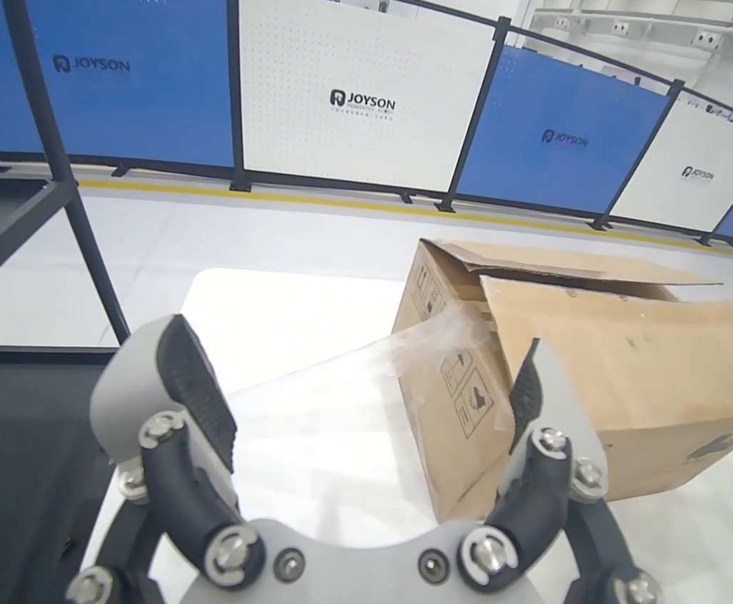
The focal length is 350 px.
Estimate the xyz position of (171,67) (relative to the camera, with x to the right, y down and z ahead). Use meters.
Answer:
(-1.069, -1.287, 1.864)

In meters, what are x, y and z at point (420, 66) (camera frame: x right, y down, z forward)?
(0.323, -1.412, 2.102)

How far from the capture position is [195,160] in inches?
86.73

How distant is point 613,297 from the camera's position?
28.8 cm

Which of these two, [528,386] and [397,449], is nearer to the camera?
[528,386]

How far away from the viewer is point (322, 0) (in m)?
1.812

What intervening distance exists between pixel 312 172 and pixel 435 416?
2349 millimetres

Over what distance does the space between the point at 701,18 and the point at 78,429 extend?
624.4 centimetres

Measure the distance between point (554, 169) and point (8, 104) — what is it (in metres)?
3.521

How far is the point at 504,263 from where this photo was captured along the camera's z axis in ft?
0.942

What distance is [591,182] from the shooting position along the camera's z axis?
277.7 cm

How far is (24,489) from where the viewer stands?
44.5 cm

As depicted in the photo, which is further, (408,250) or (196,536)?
(408,250)

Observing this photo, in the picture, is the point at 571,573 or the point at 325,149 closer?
the point at 571,573

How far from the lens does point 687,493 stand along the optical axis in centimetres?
36.7

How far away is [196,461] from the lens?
76mm

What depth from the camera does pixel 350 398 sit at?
0.391 meters

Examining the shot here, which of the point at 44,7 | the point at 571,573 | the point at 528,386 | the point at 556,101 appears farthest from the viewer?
the point at 556,101

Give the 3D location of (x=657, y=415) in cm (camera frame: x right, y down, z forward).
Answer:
(20.2, 7.9, 22.6)

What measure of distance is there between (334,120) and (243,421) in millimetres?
2261

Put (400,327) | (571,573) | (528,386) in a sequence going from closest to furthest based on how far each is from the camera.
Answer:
(528,386), (571,573), (400,327)

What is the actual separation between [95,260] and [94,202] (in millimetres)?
1839

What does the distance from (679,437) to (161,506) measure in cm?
34.0
